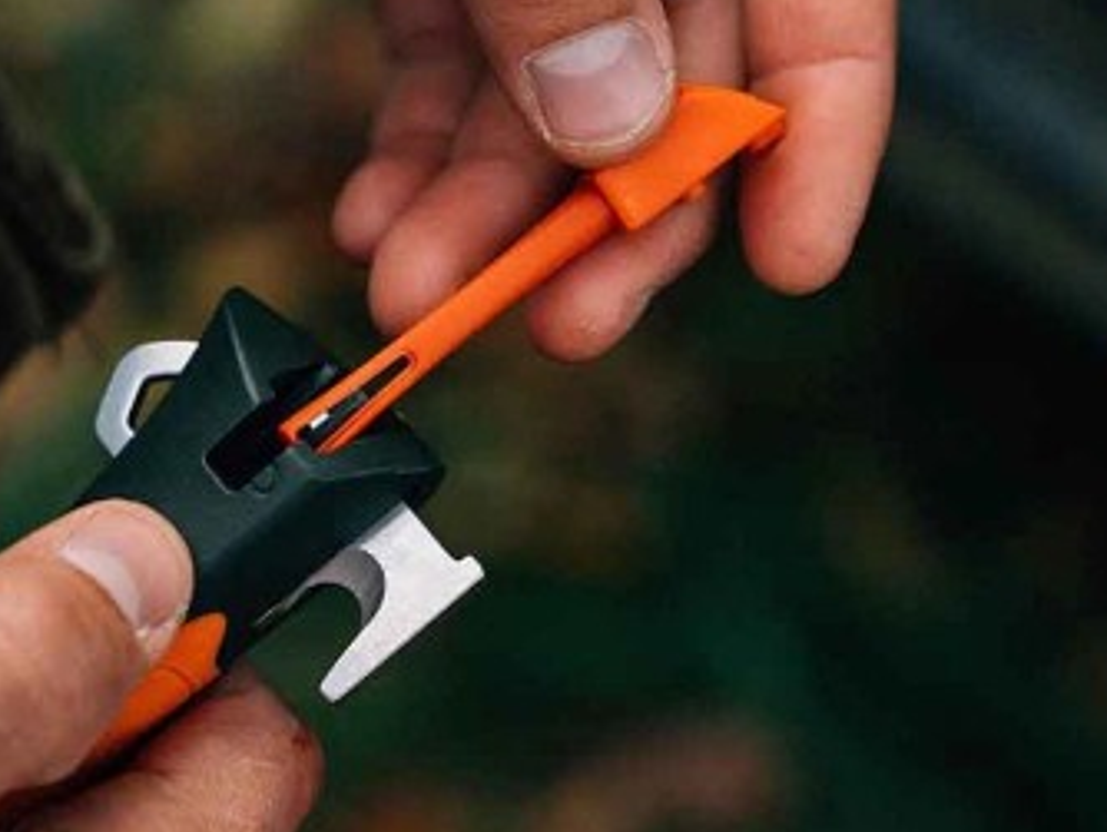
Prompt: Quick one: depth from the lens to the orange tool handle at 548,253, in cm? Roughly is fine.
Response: The camera is 36 centimeters from the orange tool handle at 548,253.

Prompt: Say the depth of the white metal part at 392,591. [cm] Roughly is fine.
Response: It's roughly 34 centimeters from the lens.

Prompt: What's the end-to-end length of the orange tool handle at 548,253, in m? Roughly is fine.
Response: Somewhere around 0.06 meters.

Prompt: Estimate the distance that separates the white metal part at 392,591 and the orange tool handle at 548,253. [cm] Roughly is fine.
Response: Roughly 4 centimeters.

